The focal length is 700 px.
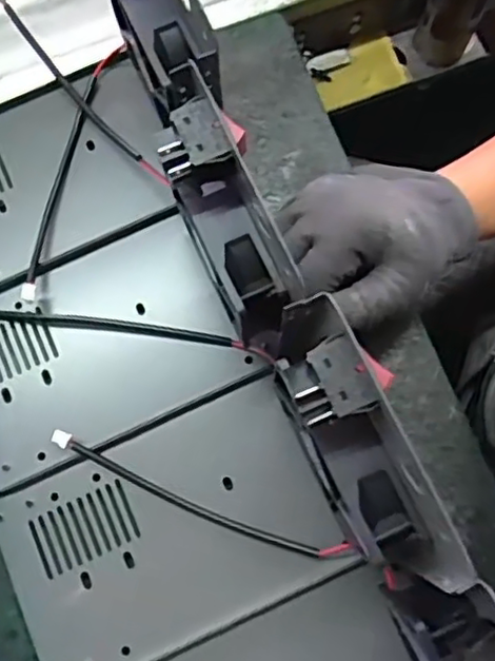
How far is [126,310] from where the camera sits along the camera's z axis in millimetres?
428

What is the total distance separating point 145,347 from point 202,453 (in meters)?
0.072

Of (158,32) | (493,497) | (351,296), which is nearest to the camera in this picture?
(158,32)

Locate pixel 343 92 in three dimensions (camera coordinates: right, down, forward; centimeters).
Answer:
(7.5, -18.8, 54.0)

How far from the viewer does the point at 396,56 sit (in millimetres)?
555

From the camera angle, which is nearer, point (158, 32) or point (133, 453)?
point (158, 32)

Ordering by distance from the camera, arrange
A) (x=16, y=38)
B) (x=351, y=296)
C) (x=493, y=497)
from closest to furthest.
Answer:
1. (x=351, y=296)
2. (x=493, y=497)
3. (x=16, y=38)

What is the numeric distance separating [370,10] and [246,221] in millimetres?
306

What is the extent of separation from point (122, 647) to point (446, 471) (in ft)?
0.676

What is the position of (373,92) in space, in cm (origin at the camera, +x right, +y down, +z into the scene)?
(9.9, -18.8, 54.2)

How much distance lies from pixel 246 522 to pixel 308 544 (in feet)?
0.116

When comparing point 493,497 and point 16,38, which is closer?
point 493,497

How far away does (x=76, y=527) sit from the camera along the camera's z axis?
1.317 feet

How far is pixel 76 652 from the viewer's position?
38.8cm

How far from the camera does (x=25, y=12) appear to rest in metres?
0.488

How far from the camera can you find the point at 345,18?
1.721 feet

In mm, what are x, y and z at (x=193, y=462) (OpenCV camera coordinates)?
(-32, 75, 407)

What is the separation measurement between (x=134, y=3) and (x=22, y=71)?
0.158 meters

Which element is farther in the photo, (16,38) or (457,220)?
(16,38)

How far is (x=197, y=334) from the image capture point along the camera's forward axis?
1.376 ft

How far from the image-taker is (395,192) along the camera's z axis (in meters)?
0.401

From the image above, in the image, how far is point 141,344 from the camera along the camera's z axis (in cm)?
42.1

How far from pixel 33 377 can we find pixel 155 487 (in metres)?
0.099
